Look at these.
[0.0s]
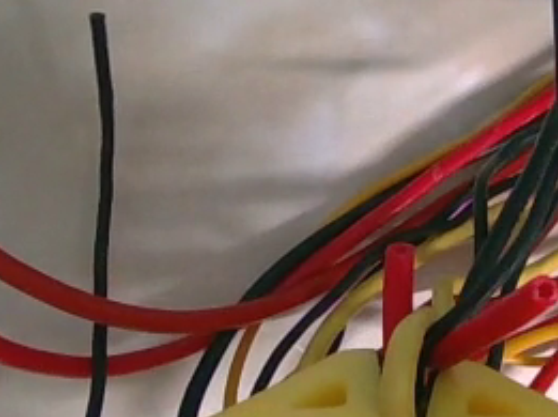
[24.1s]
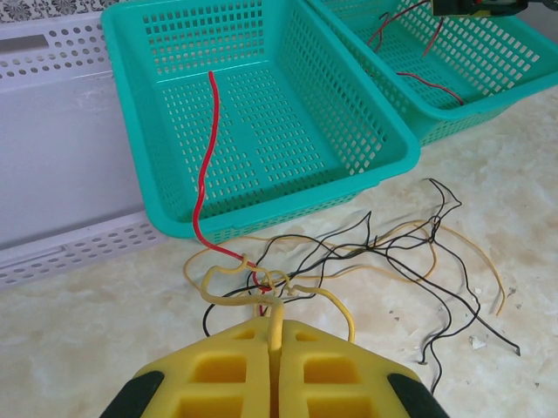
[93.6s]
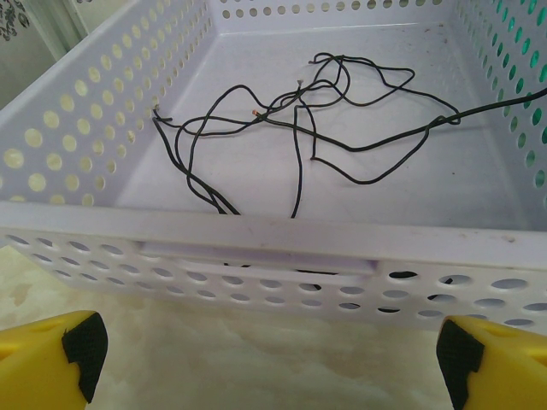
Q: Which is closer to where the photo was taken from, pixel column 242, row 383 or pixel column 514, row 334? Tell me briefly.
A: Pixel column 514, row 334, by the look of it.
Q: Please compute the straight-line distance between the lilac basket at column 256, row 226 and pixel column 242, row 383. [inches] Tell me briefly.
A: Approximately 3.4 inches.
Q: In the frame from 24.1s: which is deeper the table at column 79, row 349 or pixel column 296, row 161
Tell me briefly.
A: pixel column 296, row 161
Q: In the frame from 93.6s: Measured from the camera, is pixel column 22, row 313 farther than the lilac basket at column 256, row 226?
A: yes
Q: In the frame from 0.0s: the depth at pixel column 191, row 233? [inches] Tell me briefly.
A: Estimated at 5.3 inches.
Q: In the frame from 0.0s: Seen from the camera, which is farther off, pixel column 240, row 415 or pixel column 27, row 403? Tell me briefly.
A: Pixel column 27, row 403, I'd say.
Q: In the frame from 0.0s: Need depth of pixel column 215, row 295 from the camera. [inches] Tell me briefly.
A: Roughly 5.4 inches.
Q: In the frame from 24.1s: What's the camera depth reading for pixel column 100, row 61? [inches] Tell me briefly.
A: About 19.4 inches.
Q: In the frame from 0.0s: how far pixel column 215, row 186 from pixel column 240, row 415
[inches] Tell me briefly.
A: 2.3 inches
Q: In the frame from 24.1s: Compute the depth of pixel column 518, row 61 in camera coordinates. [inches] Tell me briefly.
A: Depth: 18.6 inches.
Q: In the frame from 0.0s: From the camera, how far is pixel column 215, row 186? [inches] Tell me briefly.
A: 5.3 inches from the camera.
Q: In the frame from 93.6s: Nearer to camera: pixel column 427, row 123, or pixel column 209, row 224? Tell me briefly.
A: That would be pixel column 209, row 224.
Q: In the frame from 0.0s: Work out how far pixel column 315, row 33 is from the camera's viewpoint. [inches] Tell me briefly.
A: Maybe 5.5 inches.
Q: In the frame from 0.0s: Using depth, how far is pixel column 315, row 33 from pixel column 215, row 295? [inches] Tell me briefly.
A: Straight line: 1.8 inches.
